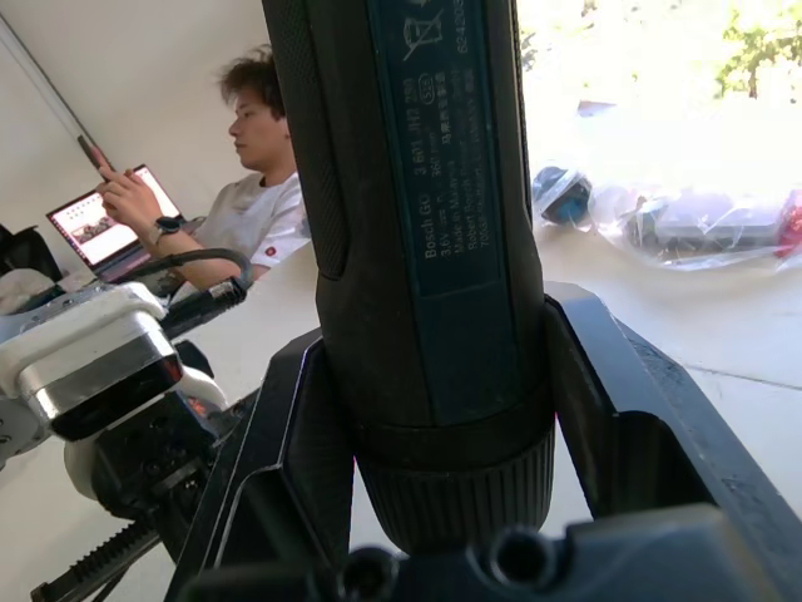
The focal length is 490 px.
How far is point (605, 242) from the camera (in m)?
0.36
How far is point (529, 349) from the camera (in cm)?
7.5
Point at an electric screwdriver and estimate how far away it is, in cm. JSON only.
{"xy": [402, 88], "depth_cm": 5.9}
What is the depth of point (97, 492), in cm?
18.4
